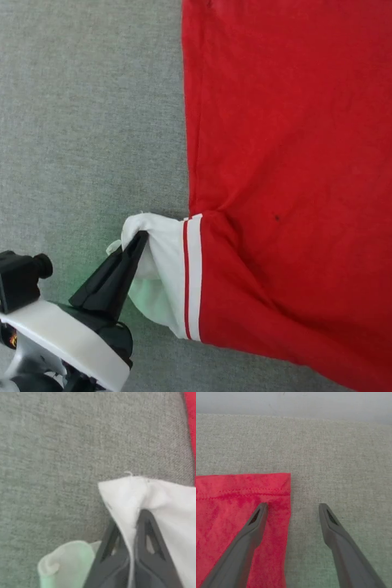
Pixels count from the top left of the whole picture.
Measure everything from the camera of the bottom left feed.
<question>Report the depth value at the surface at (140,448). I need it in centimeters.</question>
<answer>12.6</answer>
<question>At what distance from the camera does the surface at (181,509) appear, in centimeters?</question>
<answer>11.3</answer>
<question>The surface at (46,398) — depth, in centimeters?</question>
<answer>11.6</answer>
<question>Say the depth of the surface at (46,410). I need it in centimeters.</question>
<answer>11.5</answer>
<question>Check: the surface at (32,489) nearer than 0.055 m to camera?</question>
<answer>No</answer>
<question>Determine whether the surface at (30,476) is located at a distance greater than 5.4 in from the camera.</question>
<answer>No</answer>
